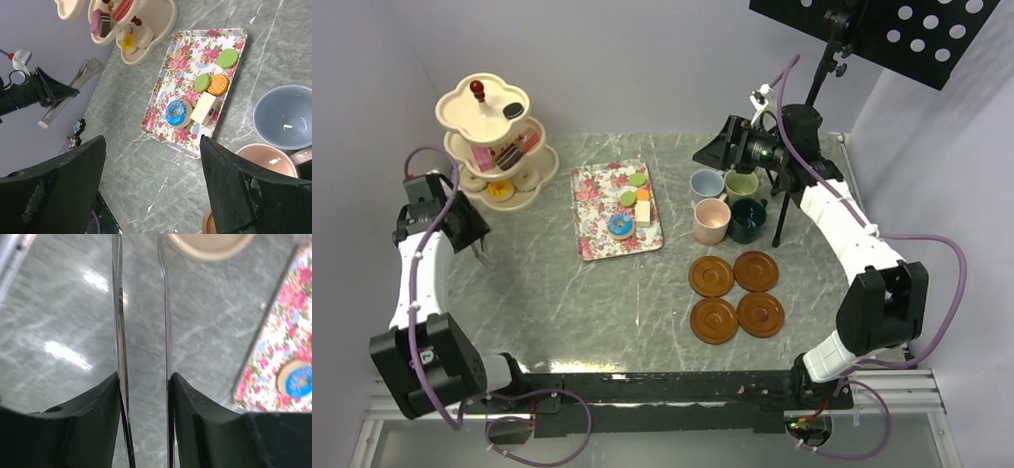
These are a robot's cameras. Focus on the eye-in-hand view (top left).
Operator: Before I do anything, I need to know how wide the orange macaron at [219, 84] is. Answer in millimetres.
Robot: Roughly 40 mm
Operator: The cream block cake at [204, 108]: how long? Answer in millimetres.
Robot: Roughly 64 mm
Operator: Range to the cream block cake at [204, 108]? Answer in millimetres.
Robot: Roughly 404 mm
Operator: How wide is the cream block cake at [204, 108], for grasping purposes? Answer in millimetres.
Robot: Roughly 39 mm
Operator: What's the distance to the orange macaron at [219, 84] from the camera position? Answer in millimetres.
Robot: Roughly 410 mm
